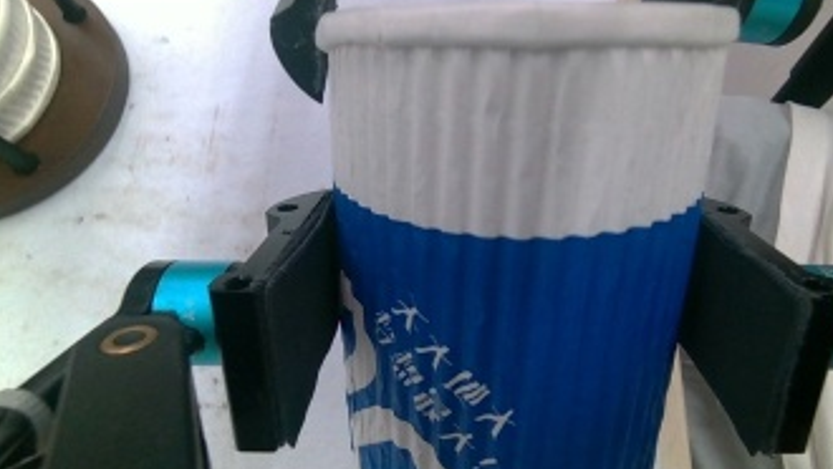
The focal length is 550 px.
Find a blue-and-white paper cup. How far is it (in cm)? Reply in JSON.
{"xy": [523, 288], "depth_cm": 6.8}
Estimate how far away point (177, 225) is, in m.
0.196
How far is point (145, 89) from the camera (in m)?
0.214
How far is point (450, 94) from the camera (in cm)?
6.2
